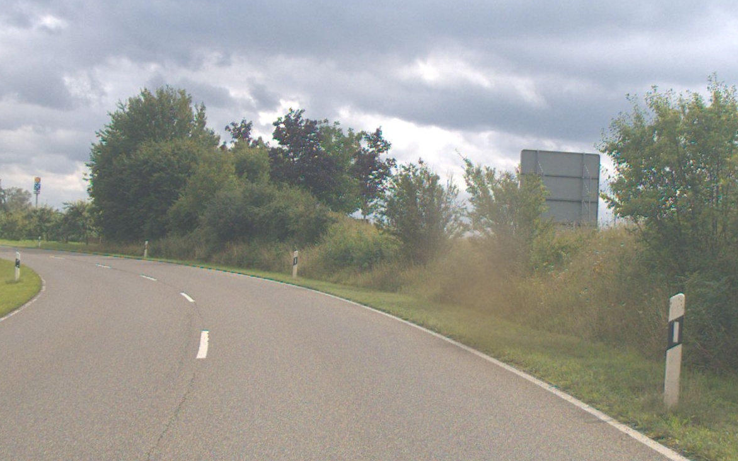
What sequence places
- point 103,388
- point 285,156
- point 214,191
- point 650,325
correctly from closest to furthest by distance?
point 103,388 → point 650,325 → point 214,191 → point 285,156

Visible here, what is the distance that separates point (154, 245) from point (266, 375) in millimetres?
52603

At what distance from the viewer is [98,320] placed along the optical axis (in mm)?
19392

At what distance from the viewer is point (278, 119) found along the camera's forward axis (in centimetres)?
7031

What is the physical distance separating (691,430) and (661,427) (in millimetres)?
261

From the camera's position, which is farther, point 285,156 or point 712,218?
point 285,156

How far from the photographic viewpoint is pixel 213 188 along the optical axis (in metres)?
61.7

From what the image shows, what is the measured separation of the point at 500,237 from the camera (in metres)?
25.7

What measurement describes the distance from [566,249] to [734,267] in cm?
898

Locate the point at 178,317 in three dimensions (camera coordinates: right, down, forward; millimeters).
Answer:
(-3791, 1656, 20241)

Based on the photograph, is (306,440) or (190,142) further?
(190,142)

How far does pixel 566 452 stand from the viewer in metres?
7.49

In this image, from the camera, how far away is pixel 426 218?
32.7m

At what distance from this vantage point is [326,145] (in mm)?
73422

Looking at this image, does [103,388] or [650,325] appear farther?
[650,325]

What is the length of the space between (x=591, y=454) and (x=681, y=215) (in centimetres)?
966

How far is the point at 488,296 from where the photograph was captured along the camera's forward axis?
22765 millimetres

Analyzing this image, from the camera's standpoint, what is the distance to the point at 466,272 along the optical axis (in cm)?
2629

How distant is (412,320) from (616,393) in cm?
943

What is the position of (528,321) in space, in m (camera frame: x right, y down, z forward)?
(3.07, 1.67, 19.60)

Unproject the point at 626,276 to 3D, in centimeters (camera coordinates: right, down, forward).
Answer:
(493, 83, 1945)

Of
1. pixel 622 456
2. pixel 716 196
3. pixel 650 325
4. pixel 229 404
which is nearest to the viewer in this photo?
pixel 622 456

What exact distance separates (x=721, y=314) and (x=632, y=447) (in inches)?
215
